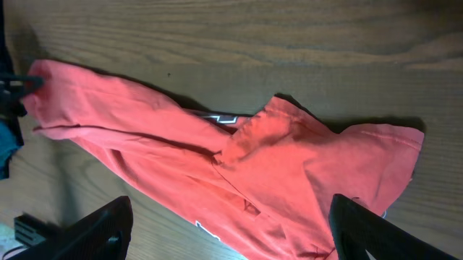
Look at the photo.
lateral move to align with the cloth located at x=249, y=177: right: 24 mm
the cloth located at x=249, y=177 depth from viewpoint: 287 mm
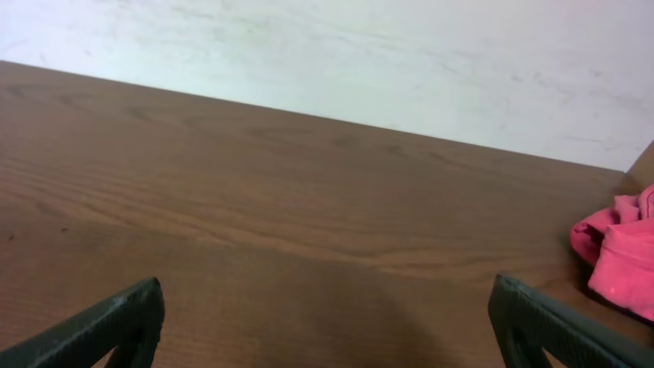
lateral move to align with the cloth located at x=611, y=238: right: 275 mm
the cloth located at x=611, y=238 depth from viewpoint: 315 mm
